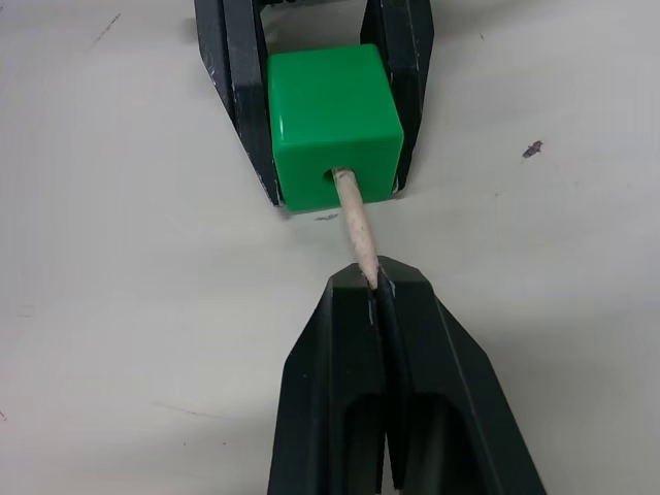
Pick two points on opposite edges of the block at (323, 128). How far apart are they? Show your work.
Actual size ~ 2.8 cm
Endpoints: (272, 134), (398, 120)
Apparent size = sqrt((398 - 272)**2 + (134 - 120)**2) = 127 px
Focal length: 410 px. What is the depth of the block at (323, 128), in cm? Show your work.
Depth = focal length * actual size / apparent size = 410 * 2.8 / 127 = 9.0 cm
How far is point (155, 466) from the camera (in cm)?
8.8
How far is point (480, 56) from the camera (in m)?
0.13
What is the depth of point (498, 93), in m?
0.12
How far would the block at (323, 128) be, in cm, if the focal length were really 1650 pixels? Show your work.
Depth = focal length * actual size / apparent size = 1650 * 2.8 / 127 = 36.4 cm
